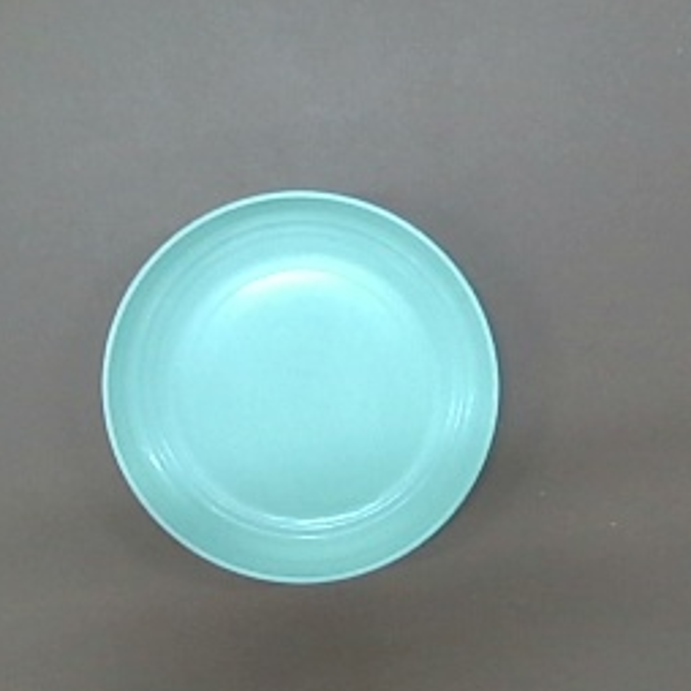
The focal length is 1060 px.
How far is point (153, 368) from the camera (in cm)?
53.9
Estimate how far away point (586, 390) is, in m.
0.558
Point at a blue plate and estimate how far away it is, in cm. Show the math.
Pixel: (297, 371)
Edge pixels: (104, 387), (496, 387)
Size in the image = 496 - 104 = 392 px
Real size ≈ 19.7 cm
Depth = focal length * real size / size in the image = 1060 * 19.7 / 392 = 53.3 cm
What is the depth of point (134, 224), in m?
0.540
